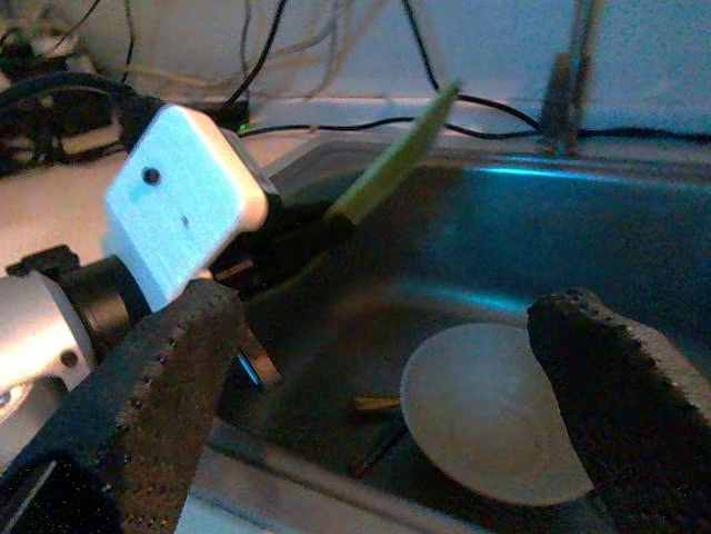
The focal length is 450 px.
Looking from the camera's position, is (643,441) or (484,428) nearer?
(643,441)

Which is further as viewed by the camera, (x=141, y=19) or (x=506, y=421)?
(x=141, y=19)

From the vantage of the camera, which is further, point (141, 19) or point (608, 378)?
point (141, 19)

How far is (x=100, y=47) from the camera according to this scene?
27.68 inches

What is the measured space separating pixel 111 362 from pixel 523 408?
0.366 meters

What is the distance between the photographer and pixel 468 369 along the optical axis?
39.1 cm

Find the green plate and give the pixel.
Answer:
(394,156)

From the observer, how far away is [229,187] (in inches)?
5.31

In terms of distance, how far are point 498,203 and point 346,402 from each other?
0.816ft

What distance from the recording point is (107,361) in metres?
0.068

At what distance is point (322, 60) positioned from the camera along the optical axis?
0.558m

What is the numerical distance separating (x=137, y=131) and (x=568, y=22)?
43.3 centimetres

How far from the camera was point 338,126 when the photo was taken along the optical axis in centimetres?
57.5

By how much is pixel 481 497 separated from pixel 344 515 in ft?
0.727

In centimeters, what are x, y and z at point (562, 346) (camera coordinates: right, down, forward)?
(4.2, 1.8, 9.0)

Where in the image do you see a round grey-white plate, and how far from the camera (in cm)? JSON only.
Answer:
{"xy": [489, 417], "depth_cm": 36.9}

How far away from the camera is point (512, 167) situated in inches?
17.13

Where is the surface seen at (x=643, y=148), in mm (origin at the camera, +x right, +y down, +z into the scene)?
(279, -108, 431)

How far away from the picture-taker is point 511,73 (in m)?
0.473
